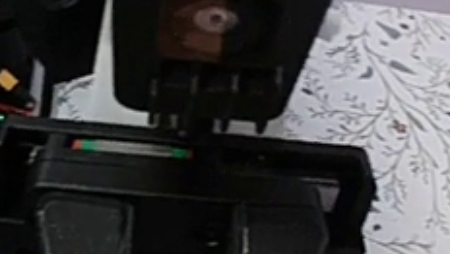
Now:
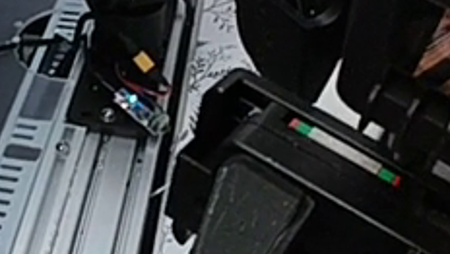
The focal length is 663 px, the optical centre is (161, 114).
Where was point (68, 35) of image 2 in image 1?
out of view
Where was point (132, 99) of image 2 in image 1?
[0, 119]
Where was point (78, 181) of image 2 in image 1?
out of view
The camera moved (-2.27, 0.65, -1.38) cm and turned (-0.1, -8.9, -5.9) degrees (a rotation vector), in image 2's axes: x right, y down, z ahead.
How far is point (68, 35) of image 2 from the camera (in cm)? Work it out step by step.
In image 1: out of view, so can't triangulate
Depth by eye ≈ 62.0 cm
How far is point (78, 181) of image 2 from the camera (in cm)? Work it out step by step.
In image 1: out of view, so can't triangulate
Depth by eye ≈ 50.3 cm
